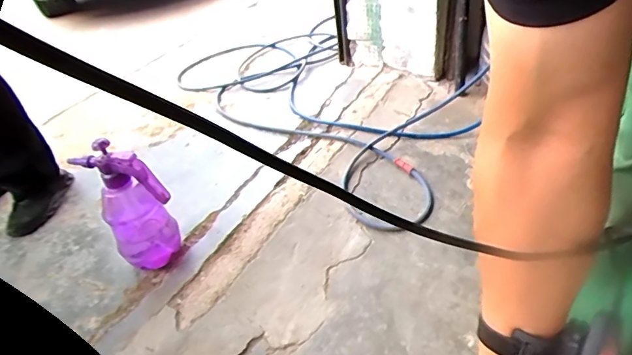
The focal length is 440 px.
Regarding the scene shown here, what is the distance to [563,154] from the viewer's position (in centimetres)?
29.2

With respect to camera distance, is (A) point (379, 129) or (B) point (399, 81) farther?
(B) point (399, 81)

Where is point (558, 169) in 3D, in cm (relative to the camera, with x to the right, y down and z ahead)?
(16.3, -0.5, 29.8)

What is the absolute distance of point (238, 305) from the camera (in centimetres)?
82.6

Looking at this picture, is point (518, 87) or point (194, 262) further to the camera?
point (194, 262)

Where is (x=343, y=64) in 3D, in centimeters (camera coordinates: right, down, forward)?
(9.8, -39.7, 156.2)

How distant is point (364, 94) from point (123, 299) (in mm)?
876

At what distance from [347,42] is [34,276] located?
3.650 ft

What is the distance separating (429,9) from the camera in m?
1.30

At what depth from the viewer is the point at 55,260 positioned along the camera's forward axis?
0.99 metres

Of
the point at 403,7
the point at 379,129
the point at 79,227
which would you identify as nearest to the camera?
the point at 79,227

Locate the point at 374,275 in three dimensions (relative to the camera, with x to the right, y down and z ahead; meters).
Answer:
(0.115, 0.192, 0.872)

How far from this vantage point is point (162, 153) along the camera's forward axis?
1.26 meters

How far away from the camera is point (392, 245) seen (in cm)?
92.7

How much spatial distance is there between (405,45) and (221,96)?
2.068 ft

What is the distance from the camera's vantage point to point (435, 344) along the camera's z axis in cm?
75.3

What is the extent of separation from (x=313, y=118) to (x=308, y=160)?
0.20m

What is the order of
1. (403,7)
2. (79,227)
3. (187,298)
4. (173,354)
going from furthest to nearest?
(403,7) > (79,227) > (187,298) > (173,354)

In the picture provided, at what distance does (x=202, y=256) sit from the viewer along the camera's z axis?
0.92 metres

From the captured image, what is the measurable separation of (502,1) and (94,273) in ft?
3.10

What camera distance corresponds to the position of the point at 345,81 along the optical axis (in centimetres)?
146.2

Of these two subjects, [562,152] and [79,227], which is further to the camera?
[79,227]

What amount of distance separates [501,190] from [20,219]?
1136mm
